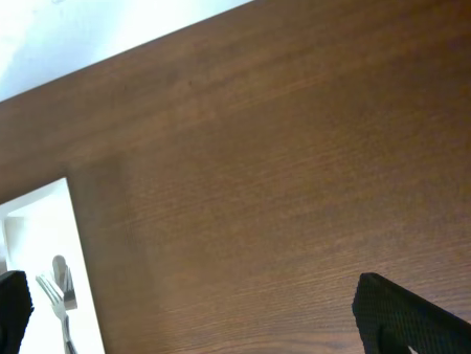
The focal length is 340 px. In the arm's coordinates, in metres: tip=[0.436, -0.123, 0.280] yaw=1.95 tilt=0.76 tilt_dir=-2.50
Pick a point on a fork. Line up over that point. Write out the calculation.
Fork: at (52, 291)
Spot straight below the gripper: (254, 275)
Offset right in the picture ≈ -0.239 m
Offset up in the picture ≈ -0.020 m
Picture right, in the arm's axes = (cos(yaw), sin(yaw)) = (cos(1.95), sin(1.95)) = (-0.370, 0.929)
Picture up, in the arm's axes = (-sin(yaw), cos(yaw)) = (-0.929, -0.370)
Move = offset right × picture right + offset up × picture up = -0.239 × (-0.370, 0.929) + (-0.020) × (-0.929, -0.370) = (0.107, -0.215) m
Goal = tip + move = (0.436, -0.123) + (0.107, -0.215) = (0.543, -0.338) m
Distance to move = √(0.107² + (-0.215)²) = 0.240 m
Lined up before the move (within 0.02 m)? 0.240 ≥ 0.02, so no
